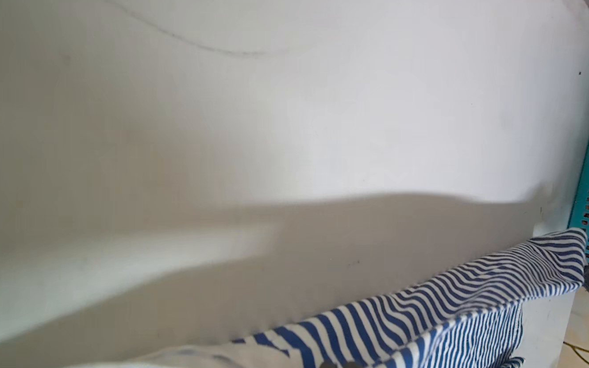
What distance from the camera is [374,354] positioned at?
14.8 cm

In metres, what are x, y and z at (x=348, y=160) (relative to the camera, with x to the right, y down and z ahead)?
(0.028, -0.011, 0.148)

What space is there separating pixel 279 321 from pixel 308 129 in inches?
3.43

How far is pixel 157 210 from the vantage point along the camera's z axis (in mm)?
111

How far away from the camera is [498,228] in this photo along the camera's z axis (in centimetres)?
25.5

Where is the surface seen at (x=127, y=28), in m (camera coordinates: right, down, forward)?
(-0.048, -0.042, 0.102)

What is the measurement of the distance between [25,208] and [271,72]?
86 millimetres

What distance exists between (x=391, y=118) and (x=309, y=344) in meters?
0.118

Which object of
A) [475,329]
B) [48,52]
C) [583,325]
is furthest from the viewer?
[583,325]

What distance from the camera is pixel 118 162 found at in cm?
10.4

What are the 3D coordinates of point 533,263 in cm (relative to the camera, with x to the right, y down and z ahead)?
(23.7, 7.3, 25.3)

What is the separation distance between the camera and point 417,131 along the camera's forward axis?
173 millimetres

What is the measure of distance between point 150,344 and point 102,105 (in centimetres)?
8.0

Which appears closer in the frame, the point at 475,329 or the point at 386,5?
the point at 386,5

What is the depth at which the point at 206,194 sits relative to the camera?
0.118 meters

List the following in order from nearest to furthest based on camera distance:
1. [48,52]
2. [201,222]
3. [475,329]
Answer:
[48,52]
[201,222]
[475,329]

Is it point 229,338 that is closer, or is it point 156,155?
point 156,155

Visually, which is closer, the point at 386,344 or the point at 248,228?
the point at 248,228

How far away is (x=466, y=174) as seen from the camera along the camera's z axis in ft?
0.683

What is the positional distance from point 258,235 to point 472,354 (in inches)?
10.78

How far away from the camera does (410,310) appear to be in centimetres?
17.6

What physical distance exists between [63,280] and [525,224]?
378mm

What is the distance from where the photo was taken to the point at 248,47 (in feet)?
0.390
